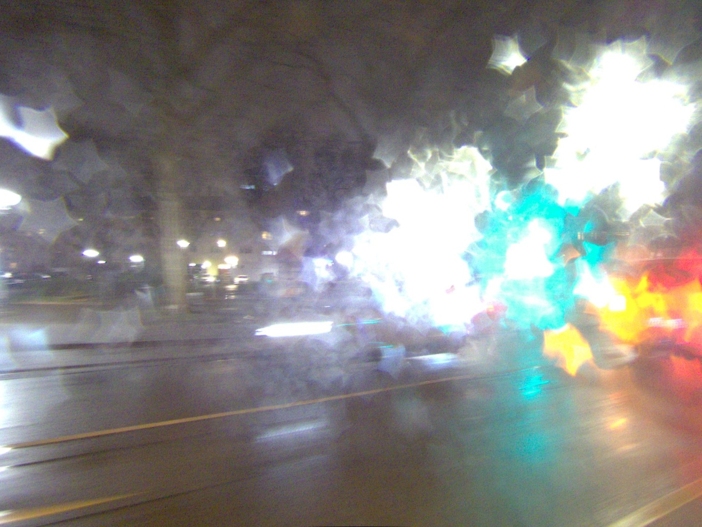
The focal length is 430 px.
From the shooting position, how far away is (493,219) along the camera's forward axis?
1645 centimetres

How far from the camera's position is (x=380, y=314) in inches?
270

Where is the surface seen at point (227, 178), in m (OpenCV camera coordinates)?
(-5.28, -3.50, 18.63)

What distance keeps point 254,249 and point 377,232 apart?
63.8 meters

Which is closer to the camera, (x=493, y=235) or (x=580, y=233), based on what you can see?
(x=493, y=235)

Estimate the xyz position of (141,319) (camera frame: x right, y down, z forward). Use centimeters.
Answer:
(-579, 150, 1209)

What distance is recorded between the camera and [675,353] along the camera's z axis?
694cm

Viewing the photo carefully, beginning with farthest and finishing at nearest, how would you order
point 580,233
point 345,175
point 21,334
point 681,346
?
point 580,233 → point 345,175 → point 21,334 → point 681,346

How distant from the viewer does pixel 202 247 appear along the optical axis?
258 feet

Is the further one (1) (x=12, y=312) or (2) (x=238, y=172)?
(2) (x=238, y=172)

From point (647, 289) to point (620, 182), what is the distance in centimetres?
7710

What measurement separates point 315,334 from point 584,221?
34355 mm

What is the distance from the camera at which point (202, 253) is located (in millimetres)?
78773

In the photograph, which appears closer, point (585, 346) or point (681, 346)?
point (681, 346)

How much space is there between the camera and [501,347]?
8.49 metres

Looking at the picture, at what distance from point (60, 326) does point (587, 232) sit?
3561cm

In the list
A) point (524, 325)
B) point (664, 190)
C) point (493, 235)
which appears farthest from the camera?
point (664, 190)

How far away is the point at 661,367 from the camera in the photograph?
682 centimetres

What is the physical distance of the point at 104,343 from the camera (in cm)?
970

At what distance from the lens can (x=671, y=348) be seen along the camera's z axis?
7002 mm

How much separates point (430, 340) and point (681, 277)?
413cm

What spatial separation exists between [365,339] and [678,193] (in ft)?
238

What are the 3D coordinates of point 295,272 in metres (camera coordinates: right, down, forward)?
(-2.10, 0.31, 16.51)
